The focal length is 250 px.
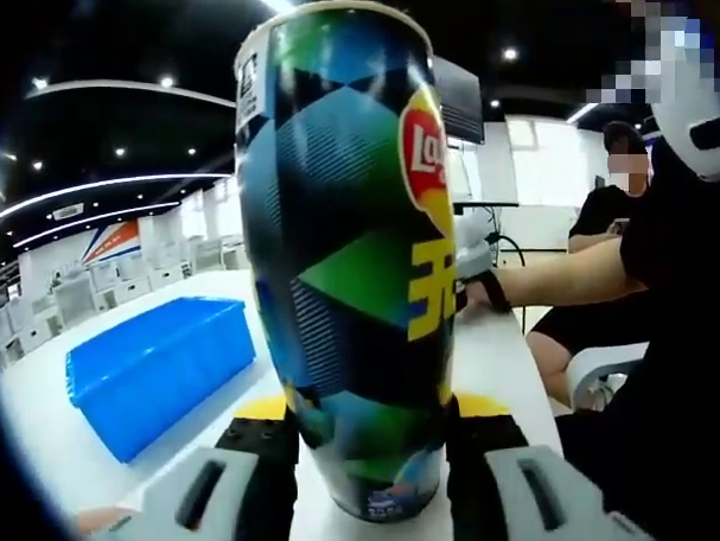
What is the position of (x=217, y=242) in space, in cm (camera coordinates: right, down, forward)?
(-159.9, -32.0, 247.1)

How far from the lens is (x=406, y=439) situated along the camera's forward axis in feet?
0.209

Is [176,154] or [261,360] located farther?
[176,154]

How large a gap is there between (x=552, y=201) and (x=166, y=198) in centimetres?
875.3

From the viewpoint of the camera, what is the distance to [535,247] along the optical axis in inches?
142.02

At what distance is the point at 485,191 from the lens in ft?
12.600

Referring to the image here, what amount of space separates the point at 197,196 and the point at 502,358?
6.807 m

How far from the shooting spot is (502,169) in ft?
11.892

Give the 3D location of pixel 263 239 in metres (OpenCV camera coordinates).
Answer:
(-0.022, -0.007, 0.054)

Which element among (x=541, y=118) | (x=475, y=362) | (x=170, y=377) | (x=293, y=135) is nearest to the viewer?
(x=293, y=135)

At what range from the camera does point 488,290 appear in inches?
11.49

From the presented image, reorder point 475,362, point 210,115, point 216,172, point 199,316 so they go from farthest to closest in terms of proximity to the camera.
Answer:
point 216,172 → point 210,115 → point 199,316 → point 475,362

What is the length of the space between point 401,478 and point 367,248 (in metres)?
0.086

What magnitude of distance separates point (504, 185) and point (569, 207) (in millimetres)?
1343

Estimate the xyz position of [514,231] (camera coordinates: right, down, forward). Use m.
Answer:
(2.651, -0.689, 3.697)

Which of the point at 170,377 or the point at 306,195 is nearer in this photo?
the point at 306,195

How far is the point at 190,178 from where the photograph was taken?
454.2cm

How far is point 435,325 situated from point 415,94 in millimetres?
58

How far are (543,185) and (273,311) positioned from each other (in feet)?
15.985

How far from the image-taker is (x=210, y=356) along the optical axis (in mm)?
210

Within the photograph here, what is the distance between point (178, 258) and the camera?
206.5 cm

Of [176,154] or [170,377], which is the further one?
[176,154]

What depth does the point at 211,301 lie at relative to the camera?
28.2 centimetres
